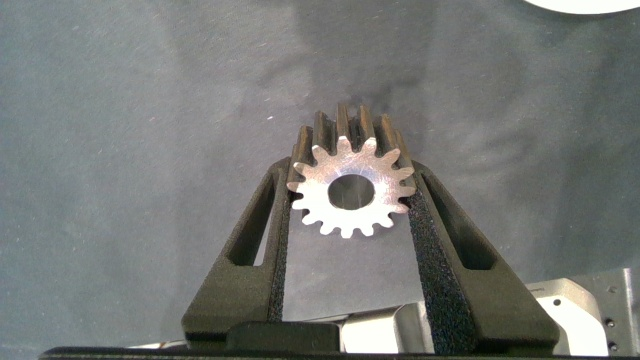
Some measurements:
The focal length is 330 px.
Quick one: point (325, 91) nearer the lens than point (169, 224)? yes
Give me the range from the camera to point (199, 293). ~7 cm
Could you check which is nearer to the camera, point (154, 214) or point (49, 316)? point (154, 214)
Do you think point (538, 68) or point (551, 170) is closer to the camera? point (538, 68)
